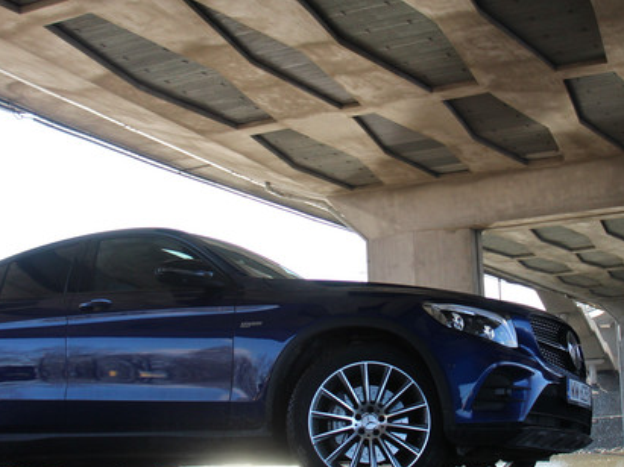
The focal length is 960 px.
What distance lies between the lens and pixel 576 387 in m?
5.61

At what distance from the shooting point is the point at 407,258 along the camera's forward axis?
20.9 meters

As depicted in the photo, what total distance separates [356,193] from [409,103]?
6.14 metres

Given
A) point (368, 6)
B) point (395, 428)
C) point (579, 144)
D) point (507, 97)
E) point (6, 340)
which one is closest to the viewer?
point (395, 428)

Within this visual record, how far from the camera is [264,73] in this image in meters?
14.5

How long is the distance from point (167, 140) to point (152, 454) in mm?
13328

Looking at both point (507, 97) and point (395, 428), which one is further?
point (507, 97)

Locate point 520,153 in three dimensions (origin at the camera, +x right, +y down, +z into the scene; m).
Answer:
(4.22, -1.62, 19.27)

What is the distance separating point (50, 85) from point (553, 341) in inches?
460

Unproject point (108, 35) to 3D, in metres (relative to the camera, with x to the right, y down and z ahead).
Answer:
(-2.82, -2.76, 13.67)

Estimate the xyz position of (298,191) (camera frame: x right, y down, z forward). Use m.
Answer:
(-0.30, -0.96, 22.27)

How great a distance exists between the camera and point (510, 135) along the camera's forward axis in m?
18.0

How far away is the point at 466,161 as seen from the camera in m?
19.2

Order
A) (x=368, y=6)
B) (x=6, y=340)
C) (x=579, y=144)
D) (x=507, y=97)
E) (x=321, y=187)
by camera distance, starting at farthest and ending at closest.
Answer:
(x=321, y=187)
(x=579, y=144)
(x=507, y=97)
(x=368, y=6)
(x=6, y=340)

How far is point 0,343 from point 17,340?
0.15 m

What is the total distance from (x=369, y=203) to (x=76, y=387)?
16.0 metres

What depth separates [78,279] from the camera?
632cm

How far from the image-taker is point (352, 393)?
5209mm

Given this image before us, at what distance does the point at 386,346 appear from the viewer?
533 cm

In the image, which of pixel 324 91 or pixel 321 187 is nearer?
pixel 324 91

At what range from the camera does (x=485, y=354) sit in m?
5.12

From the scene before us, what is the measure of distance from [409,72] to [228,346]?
9.98m
